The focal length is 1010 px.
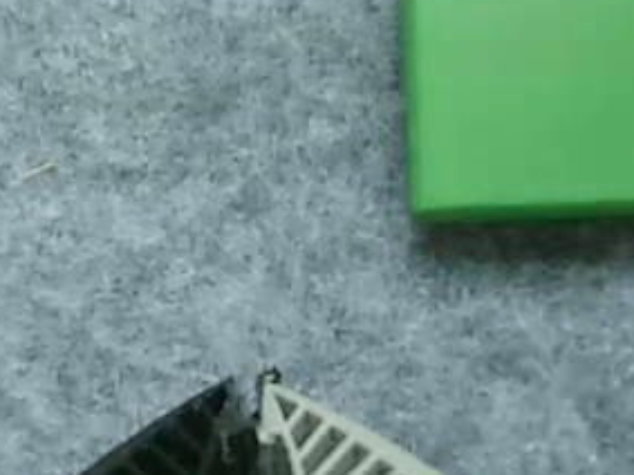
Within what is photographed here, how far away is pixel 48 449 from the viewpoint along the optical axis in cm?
13.5

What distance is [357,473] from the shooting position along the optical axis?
4.18 inches

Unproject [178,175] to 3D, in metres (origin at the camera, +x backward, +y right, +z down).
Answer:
(-0.137, -0.019, -0.008)

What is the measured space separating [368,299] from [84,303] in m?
0.04

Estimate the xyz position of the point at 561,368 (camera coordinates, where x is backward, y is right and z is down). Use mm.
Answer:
(-132, 32, 17)

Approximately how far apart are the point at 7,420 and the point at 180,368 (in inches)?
0.96

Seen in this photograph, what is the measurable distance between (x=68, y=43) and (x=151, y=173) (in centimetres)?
2.2

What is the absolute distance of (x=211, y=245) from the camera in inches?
5.35

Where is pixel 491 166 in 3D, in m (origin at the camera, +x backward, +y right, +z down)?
(-0.124, 0.021, -0.009)

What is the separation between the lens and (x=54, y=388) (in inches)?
5.35

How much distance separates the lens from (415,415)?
132 mm

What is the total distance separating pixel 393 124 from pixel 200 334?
0.126 feet

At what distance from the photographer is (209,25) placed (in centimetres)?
13.8

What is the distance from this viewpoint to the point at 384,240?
13.5 cm

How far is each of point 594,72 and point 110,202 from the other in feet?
0.21

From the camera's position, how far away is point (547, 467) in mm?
131

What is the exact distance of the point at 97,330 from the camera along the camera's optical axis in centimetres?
13.6

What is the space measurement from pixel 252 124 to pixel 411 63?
0.078ft
